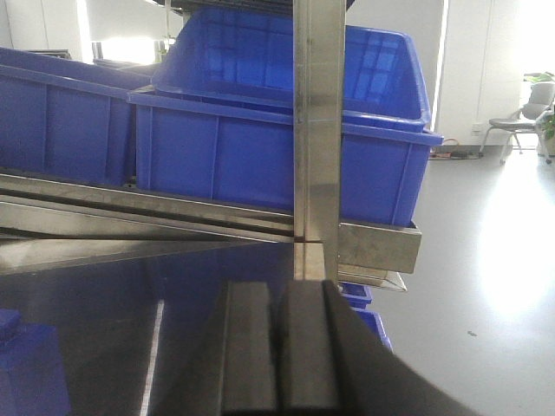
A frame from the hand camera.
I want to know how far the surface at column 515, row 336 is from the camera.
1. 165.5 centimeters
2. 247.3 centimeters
1. 165.5 centimeters

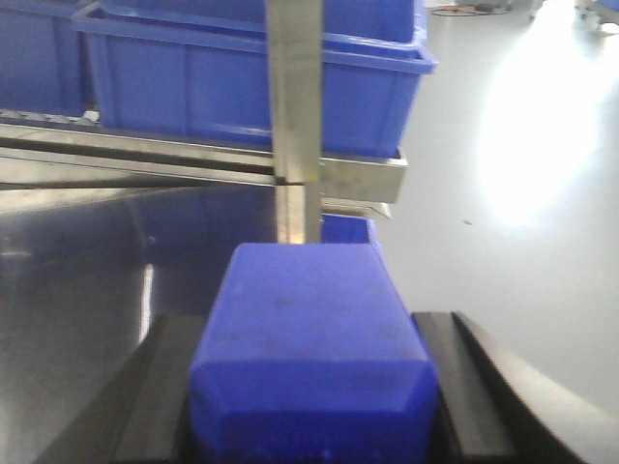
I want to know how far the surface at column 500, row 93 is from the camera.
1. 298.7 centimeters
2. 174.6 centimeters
1. 298.7 centimeters

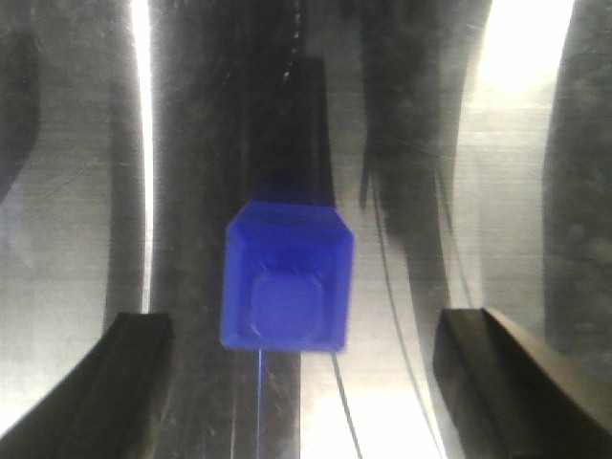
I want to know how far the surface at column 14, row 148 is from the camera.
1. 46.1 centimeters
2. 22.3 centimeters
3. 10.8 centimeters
2. 22.3 centimeters

